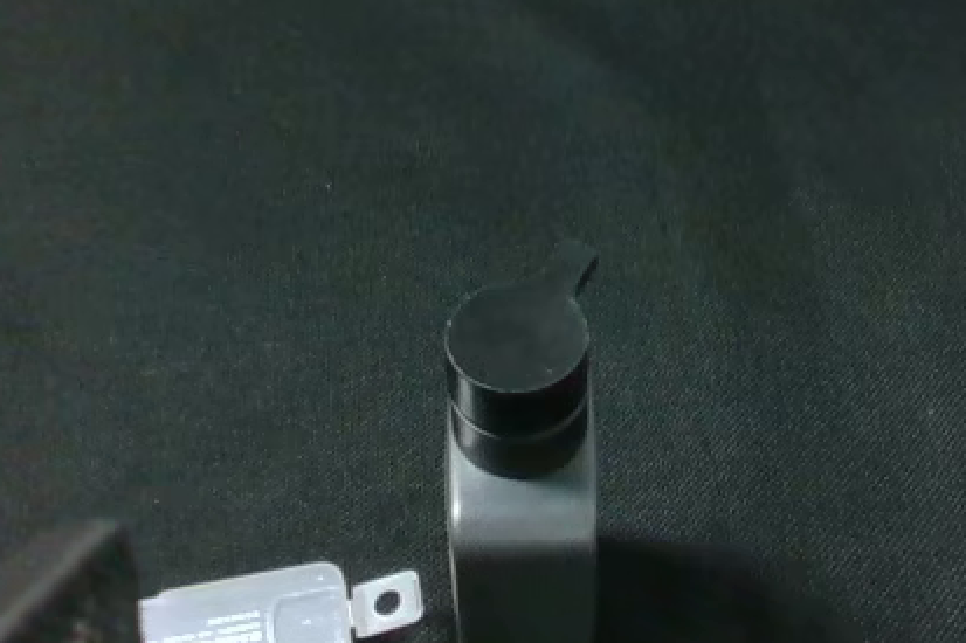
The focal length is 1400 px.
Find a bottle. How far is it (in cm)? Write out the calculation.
Position in the image: (522, 443)
Edge pixels: (447, 484), (595, 484)
Apparent size = 595 - 447 = 148 px
Physical size: about 3.3 cm
Depth = focal length * physical size / apparent size = 1400 * 3.3 / 148 = 31.2 cm
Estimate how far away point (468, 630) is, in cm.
33.5
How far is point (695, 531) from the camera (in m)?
0.424
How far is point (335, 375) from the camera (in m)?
0.459
